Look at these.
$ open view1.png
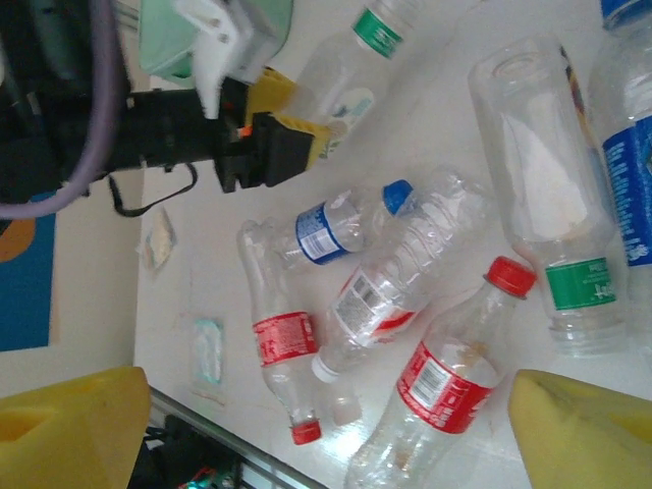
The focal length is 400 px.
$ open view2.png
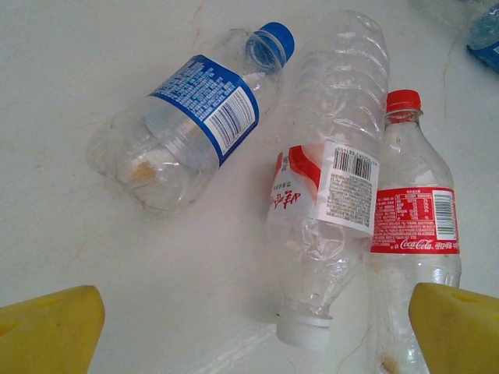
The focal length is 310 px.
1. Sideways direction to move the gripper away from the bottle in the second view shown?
right
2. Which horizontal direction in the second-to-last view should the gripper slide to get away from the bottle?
left
